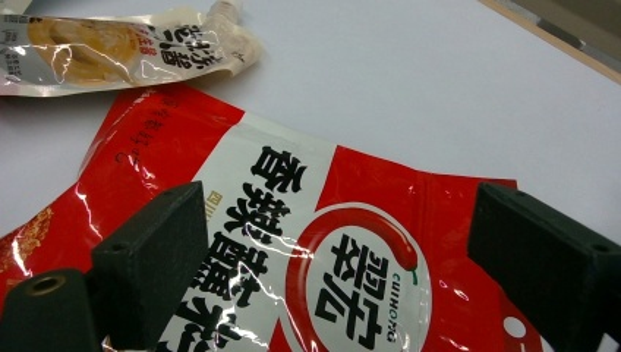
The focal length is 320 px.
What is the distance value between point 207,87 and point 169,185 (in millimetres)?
86

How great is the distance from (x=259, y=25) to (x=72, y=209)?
0.194m

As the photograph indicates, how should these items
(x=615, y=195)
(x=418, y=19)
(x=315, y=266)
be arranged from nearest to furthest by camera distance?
(x=315, y=266) → (x=615, y=195) → (x=418, y=19)

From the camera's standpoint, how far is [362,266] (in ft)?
0.473

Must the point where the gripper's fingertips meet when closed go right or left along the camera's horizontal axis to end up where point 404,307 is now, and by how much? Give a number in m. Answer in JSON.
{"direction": "right", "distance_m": 0.032}

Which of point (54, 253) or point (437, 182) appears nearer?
point (54, 253)

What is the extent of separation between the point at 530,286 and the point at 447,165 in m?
0.140

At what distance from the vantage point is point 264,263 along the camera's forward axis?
13.6 centimetres

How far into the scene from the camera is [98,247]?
0.061 metres

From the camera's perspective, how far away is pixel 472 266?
0.149 m

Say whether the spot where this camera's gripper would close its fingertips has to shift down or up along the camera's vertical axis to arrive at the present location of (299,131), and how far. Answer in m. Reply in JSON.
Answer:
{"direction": "up", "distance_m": 0.033}

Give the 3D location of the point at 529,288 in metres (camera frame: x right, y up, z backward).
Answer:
(0.052, -0.026, -0.074)

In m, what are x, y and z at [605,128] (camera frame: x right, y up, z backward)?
(0.252, 0.040, -0.269)

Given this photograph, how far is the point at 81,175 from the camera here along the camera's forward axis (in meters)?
0.124

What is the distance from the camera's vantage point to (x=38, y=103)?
0.546 ft

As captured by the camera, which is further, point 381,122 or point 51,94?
point 381,122

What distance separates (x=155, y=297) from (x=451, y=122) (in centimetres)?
22.1

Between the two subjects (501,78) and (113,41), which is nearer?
(113,41)

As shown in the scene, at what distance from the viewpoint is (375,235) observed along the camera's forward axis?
15.6cm

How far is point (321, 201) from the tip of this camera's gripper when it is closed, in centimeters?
5.2

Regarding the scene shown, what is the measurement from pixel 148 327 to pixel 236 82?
0.170m

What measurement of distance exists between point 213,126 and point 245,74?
0.217 feet

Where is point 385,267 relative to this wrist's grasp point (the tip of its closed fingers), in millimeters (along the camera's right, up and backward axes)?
(26, -36, -34)

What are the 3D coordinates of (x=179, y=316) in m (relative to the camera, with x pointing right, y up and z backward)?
(-0.047, -0.051, -0.114)

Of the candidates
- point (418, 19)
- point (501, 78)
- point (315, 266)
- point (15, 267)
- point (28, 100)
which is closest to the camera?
point (15, 267)

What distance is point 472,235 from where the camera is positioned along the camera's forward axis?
0.093 meters

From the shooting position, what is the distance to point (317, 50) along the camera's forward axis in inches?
9.69
